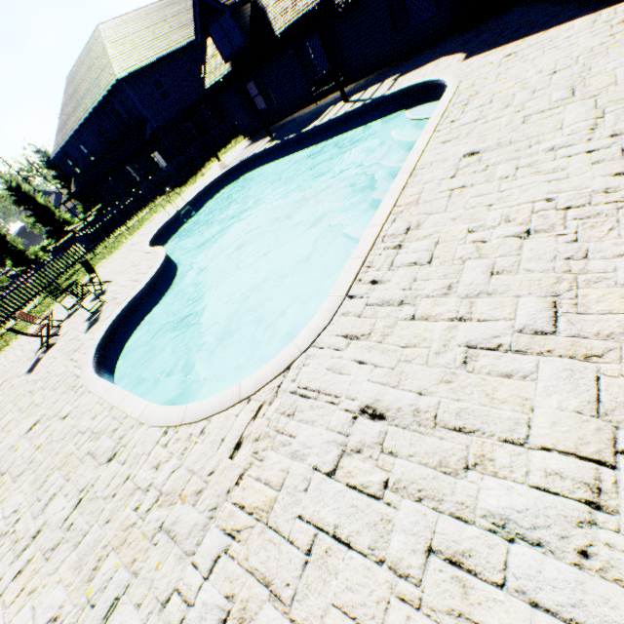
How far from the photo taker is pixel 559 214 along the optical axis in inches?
143

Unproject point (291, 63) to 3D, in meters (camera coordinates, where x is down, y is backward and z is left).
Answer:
(-13.14, -16.52, 1.11)

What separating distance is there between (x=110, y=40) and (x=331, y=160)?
2464 centimetres

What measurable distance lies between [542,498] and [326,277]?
26.6ft

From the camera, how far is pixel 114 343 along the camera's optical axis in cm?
855

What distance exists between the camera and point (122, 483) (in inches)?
161

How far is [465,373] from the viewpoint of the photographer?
2.88 m

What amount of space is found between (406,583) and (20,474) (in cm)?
675

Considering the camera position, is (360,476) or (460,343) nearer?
(360,476)

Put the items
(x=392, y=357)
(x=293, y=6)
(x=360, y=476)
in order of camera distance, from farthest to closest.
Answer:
(x=293, y=6)
(x=392, y=357)
(x=360, y=476)

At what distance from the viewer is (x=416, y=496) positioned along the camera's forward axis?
241 cm

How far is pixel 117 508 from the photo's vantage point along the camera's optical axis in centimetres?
383

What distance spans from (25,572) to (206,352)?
657 cm

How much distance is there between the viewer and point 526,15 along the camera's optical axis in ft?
31.8

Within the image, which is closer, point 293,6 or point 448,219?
point 448,219

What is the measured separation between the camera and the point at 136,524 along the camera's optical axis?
353cm

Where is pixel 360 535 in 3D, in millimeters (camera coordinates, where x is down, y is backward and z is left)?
(1729, -2410, -373)

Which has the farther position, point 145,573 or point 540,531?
point 145,573

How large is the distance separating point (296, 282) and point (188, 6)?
3562 cm

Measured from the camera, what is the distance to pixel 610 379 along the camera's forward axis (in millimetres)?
2318

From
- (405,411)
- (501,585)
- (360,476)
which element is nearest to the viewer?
(501,585)

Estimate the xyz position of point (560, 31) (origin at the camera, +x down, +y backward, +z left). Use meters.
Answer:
(-6.67, -7.42, -5.90)

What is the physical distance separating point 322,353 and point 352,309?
2.48 ft
